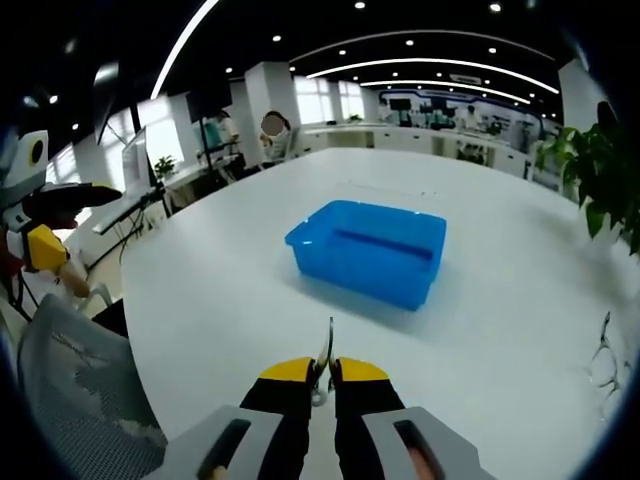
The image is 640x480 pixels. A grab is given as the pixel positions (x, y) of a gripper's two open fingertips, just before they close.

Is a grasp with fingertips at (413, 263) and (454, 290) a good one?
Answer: Yes

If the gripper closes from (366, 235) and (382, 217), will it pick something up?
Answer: Yes

